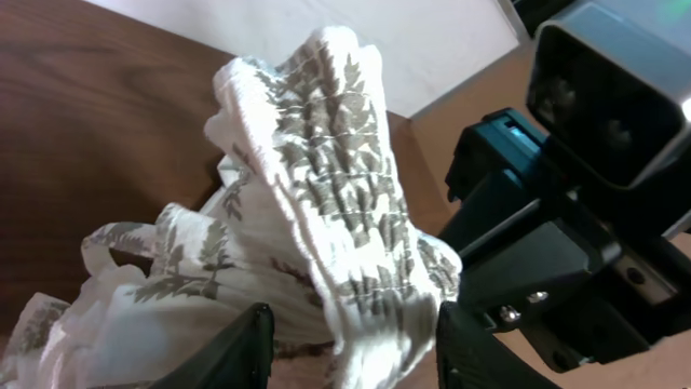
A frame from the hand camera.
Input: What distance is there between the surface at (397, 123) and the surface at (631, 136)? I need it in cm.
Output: 92.4 centimeters
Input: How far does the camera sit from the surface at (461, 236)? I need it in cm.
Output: 12.1 centimeters
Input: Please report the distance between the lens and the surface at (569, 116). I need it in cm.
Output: 10.4 centimeters
